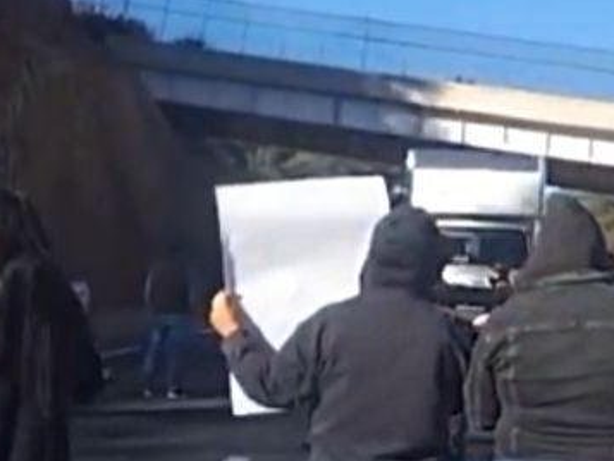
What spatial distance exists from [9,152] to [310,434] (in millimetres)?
38323

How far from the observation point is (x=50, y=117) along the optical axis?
163 feet

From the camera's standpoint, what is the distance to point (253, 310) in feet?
23.2

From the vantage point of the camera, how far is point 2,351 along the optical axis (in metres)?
6.87

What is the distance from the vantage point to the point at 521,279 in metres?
6.63

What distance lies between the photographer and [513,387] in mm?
6508

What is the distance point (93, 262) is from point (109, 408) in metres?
24.2

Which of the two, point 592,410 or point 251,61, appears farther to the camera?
point 251,61

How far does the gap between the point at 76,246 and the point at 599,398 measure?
43.4 meters

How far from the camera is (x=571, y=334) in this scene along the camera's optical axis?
6409 millimetres

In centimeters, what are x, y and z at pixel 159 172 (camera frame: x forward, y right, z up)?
(5905, -363, 141)

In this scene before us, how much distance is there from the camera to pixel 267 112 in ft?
204

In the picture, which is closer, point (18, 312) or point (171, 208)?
point (18, 312)

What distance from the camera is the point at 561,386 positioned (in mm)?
6434

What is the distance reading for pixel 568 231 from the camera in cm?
653

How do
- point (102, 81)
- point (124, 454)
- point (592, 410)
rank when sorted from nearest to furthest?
point (592, 410) < point (124, 454) < point (102, 81)

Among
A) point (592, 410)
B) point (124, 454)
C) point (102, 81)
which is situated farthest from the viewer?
point (102, 81)

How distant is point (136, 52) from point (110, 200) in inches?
371

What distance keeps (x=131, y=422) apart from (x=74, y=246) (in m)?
25.0

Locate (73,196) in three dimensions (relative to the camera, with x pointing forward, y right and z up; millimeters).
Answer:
(50157, -4876, 699)

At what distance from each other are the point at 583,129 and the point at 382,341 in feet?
174

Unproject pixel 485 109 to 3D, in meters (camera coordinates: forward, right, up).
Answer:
(60.60, 4.50, 3.05)

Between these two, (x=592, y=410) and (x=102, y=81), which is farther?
(x=102, y=81)
